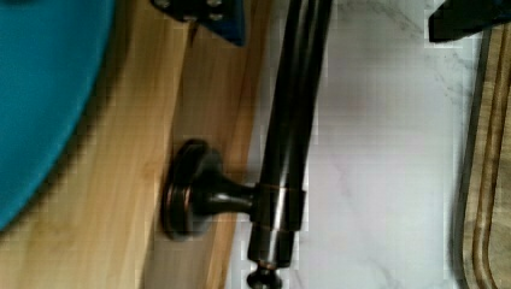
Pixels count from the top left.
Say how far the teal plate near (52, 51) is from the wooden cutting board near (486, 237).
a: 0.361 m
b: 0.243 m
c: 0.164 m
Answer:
b
